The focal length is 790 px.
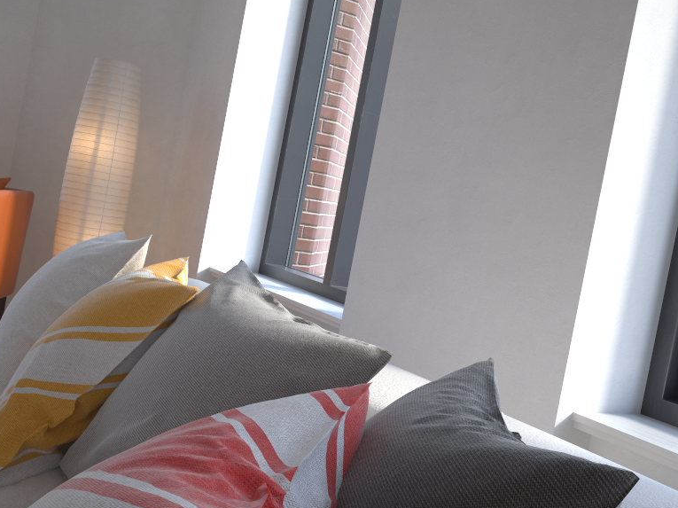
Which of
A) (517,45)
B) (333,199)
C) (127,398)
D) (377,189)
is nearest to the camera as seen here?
(127,398)

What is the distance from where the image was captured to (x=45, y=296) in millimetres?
1809

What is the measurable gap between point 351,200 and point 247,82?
89 centimetres

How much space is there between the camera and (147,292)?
1446 mm

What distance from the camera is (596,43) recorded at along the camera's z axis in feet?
6.72

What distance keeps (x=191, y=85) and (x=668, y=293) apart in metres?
2.91

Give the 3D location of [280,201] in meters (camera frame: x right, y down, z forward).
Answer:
(-0.30, -0.27, 4.05)

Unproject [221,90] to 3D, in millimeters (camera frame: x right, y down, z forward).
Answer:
(-599, -829, 3956)

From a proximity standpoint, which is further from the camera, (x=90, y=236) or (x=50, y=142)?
(x=50, y=142)

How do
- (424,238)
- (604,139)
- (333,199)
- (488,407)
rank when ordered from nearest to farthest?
1. (488,407)
2. (604,139)
3. (424,238)
4. (333,199)

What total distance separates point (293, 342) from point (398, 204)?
1.53 meters

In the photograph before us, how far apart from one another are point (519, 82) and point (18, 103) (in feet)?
11.1

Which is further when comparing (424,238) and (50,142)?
(50,142)

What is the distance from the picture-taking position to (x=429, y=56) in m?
2.61

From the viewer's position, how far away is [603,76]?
2.02 meters

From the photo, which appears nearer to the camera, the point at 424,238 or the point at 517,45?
the point at 517,45

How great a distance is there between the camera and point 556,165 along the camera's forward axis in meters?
2.11

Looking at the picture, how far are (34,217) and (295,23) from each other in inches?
76.6

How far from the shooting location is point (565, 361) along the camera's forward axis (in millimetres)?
2012

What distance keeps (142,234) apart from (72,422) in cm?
313

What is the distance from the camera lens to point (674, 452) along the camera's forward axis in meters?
1.81

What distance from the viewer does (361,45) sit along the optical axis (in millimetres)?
3800

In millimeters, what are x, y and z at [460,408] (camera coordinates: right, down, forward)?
(128, 162, 838)
